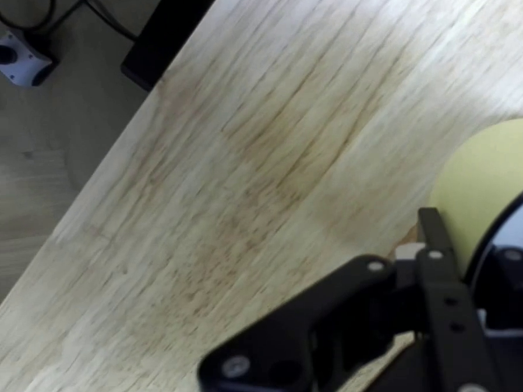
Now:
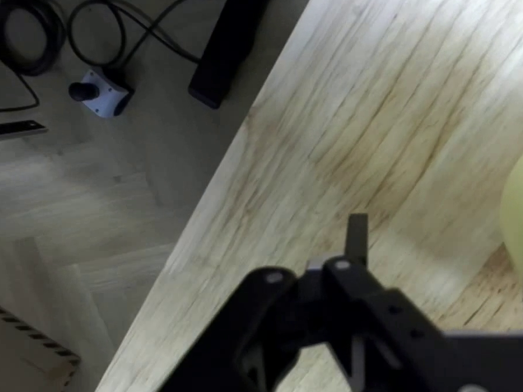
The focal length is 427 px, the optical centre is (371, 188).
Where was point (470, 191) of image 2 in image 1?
[382, 179]
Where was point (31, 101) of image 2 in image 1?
out of view
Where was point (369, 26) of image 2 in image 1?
[296, 3]
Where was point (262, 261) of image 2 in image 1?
[162, 235]
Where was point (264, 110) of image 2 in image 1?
[179, 76]
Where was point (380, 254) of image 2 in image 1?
[288, 236]
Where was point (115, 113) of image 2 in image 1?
[34, 83]
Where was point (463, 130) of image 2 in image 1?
[379, 118]
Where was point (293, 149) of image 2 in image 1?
[206, 120]
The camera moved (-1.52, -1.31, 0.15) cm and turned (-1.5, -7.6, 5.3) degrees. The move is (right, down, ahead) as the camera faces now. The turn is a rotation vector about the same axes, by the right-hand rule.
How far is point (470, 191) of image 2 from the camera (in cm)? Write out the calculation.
In image 1: (382, 179)
Lens distortion: small
Without the rotation = (382, 179) rotated by (1.5, 7.6, -5.3) degrees = (438, 164)
Shift in x = 438 - 470 = -32 px
Pixels from centre = 438 - 371 = 67 px
Depth = (focal length × move right - pixels from centre × move ahead) / shift = (427 × (-1.52) - 67 × 0.15) / (-32) = (-649.04 - 10.05) / (-32) = -659.09 / (-32) = 20.6 cm
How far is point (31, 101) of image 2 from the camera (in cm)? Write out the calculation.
In image 1: out of view, so can't triangulate
Depth by eye ≈ 94.5 cm
